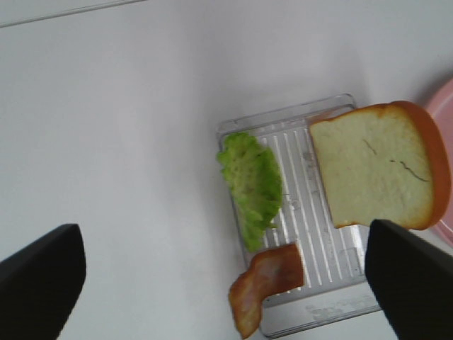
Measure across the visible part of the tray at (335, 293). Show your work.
Real span ~ 19.6 cm
Opposite edges: (283, 108), (331, 322)
Span in the image = sqrt((331 - 283)**2 + (322 - 108)**2) = 219 px
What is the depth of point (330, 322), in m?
0.311
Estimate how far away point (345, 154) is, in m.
0.316
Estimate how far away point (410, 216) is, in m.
0.259
